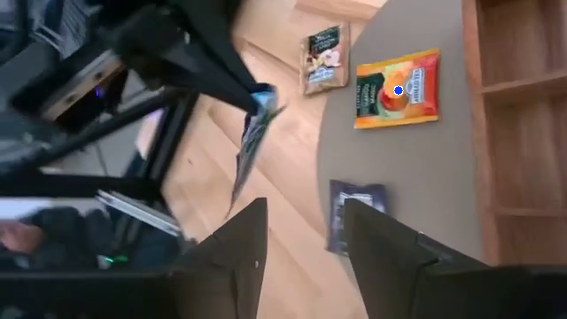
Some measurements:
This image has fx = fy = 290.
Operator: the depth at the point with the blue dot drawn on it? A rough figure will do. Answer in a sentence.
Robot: From the look of it, the point with the blue dot drawn on it is 26 centimeters from the camera.
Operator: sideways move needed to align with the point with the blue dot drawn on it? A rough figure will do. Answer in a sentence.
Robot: Laterally, the point with the blue dot drawn on it lies away from the gripper tips by 10 centimeters right.
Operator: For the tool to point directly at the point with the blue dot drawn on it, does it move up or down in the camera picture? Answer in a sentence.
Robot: Per the wrist feed, pointing the jaws at the point with the blue dot drawn on it needs a move up.
